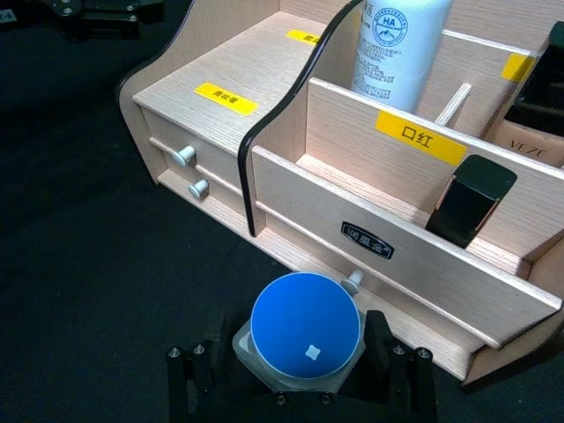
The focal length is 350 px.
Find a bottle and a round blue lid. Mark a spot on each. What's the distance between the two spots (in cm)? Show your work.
Bottle: at (400, 34), depth ≈ 17.3 cm
Round blue lid: at (304, 317), depth ≈ 17.0 cm
Gap in the image plane ≈ 14.9 cm
Depth gap = 17.3 − 17.0 = 0.3 cm
Total distance = √(gap in the image plane² + depth gap²) = √(14.9² + 0.3²) = 14.9 cm
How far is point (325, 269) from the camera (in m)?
0.240
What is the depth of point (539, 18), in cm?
21.2
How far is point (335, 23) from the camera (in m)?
0.209
